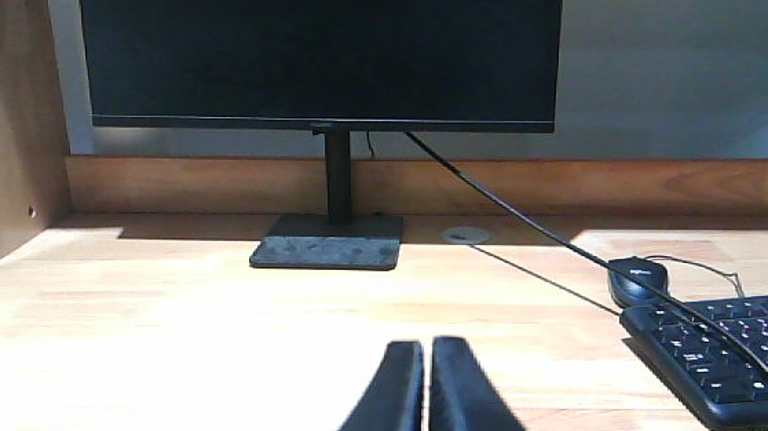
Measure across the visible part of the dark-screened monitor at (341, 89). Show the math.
Real size ≈ 54.4 cm
Edges: (88, 89), (556, 89)
Size in pixels = 556 - 88 = 468 px
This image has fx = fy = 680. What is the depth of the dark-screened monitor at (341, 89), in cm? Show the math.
Depth = focal length × real size / size in pixels = 680 × 54.4 / 468 = 79.0 cm
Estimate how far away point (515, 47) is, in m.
0.773
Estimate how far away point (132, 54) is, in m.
0.783
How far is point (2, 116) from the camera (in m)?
0.784
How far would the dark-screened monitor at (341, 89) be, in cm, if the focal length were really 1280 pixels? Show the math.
Depth = focal length × real size / size in pixels = 1280 × 54.4 / 468 = 148.8 cm
